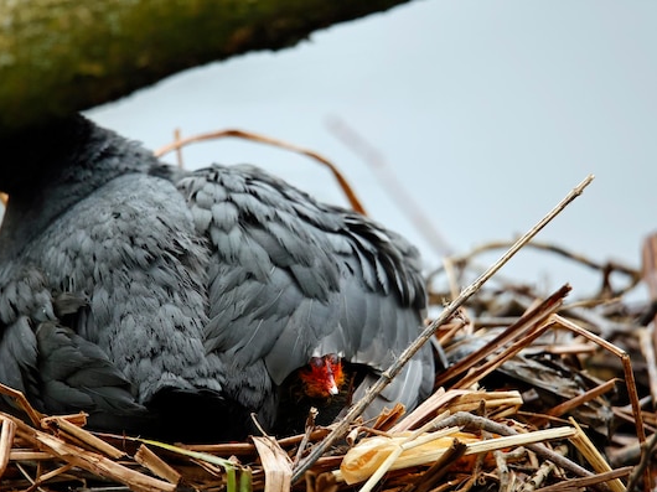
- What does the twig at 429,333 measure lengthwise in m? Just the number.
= 0.215
